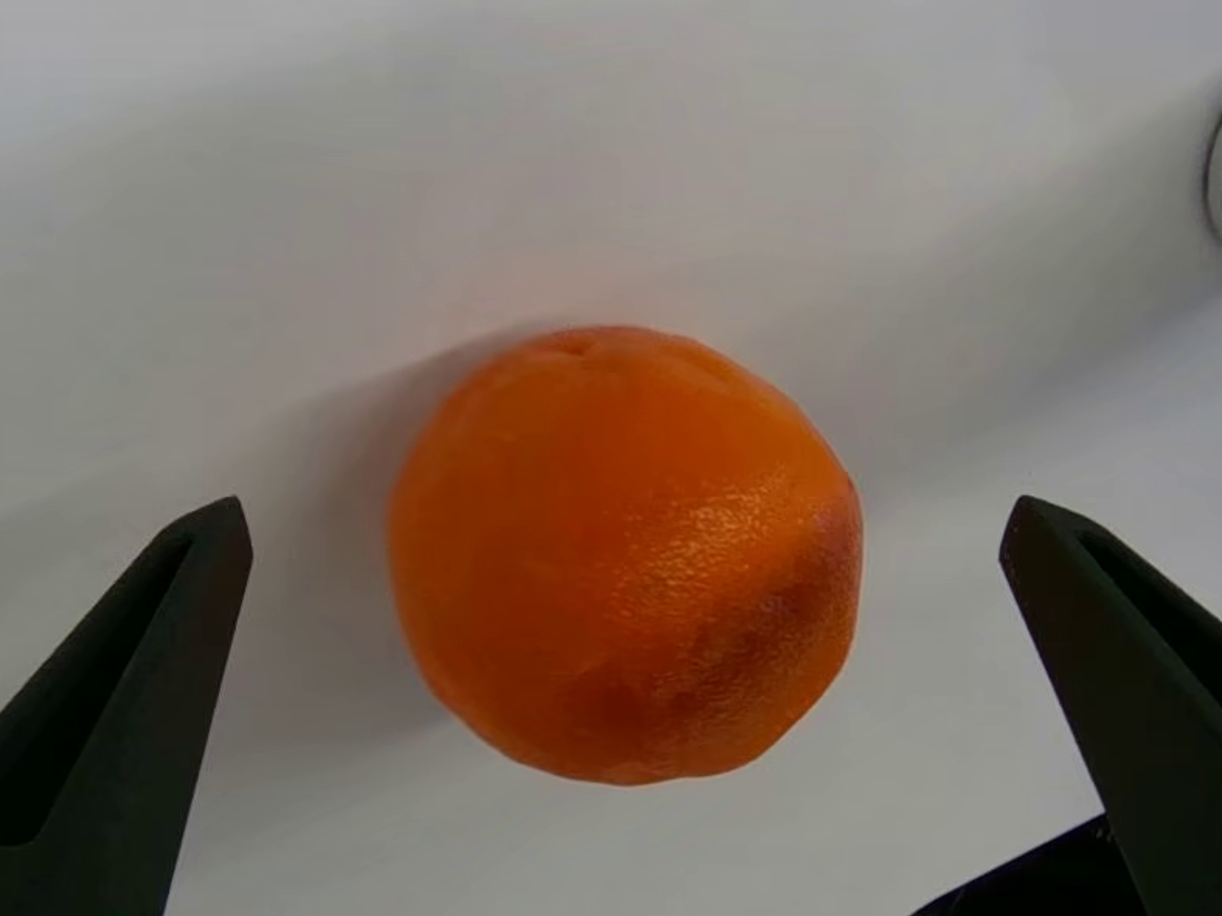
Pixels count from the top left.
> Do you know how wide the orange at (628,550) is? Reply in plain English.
The width across the orange at (628,550) works out to 7.2 cm.
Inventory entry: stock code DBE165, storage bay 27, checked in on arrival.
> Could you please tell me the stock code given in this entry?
The stock code is DBE165.
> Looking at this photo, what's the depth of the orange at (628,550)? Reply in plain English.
The camera sees the orange at (628,550) at a depth of 13.3 cm.
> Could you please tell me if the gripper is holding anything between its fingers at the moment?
No, nothing is being gripped.
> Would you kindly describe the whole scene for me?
A round orange fruit with a darker reddish patch rests on a plain white surface, with soft shadows around it. Two dark gripper fingers reach in from the left and right. Small parts of other objects show at the right edge and the bottom right corner.
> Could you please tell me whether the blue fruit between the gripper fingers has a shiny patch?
It does, but the fruit is orange.
